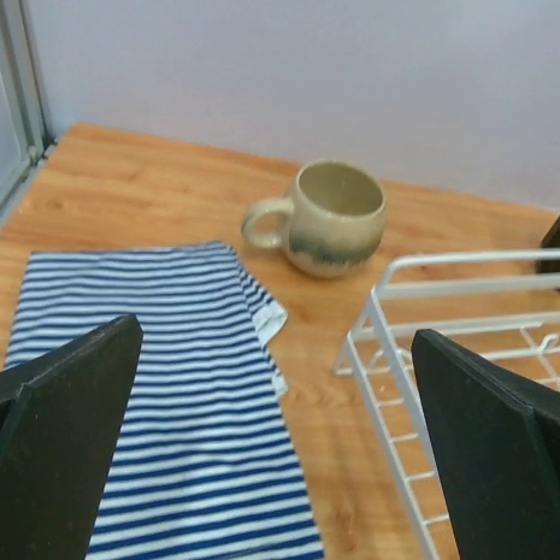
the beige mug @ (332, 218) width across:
9.7 cm
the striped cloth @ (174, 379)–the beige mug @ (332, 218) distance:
18.3 cm
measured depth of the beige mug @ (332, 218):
39.6 cm
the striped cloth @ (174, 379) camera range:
35.7 cm
